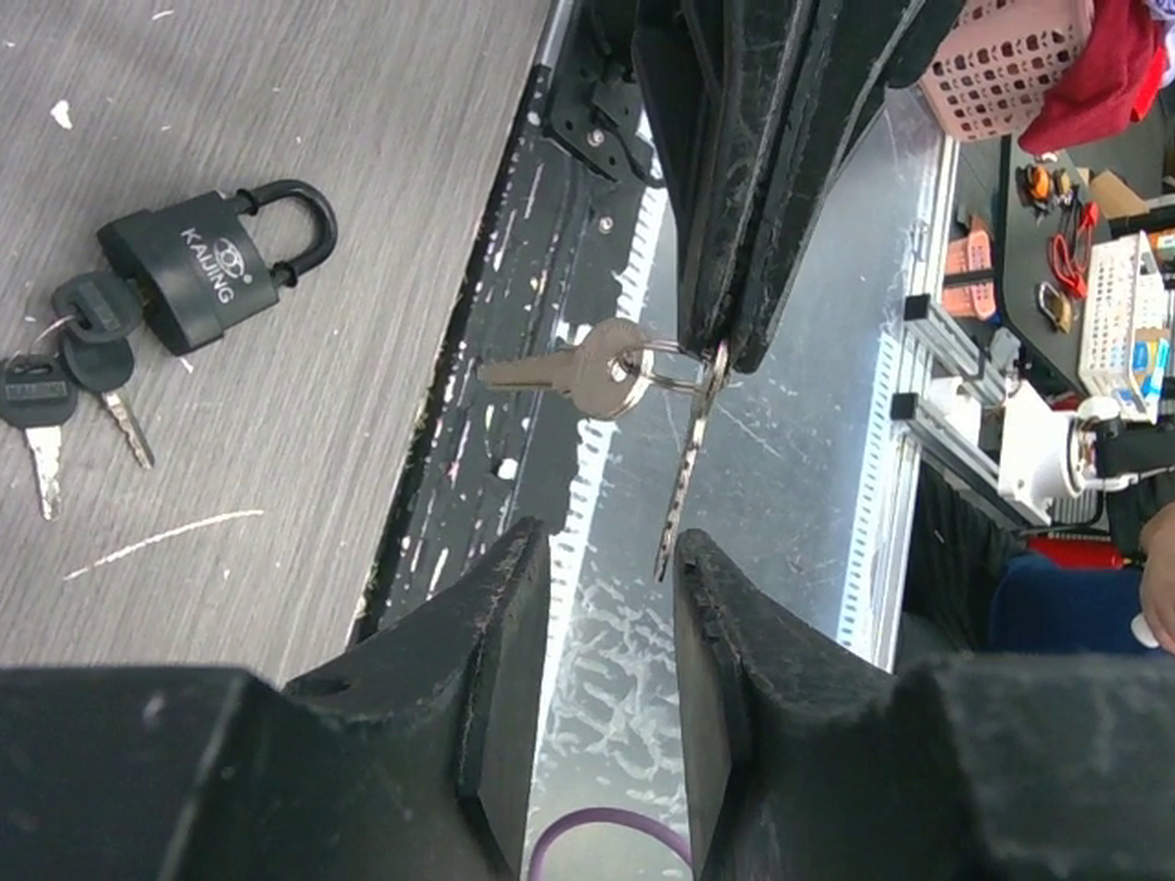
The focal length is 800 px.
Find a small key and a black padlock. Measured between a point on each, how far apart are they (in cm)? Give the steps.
Small key: at (32, 390), depth ≈ 29.7 cm
Black padlock: at (179, 248), depth ≈ 31.6 cm
Difference across the image ≈ 7.4 cm
Depth difference = 31.6 − 29.7 = 1.9 cm
Total distance = √(difference across the image² + depth difference²) = √(7.4² + 1.9²) = 7.6 cm
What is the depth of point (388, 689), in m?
0.07
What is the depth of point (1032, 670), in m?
0.04
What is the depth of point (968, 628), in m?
1.09
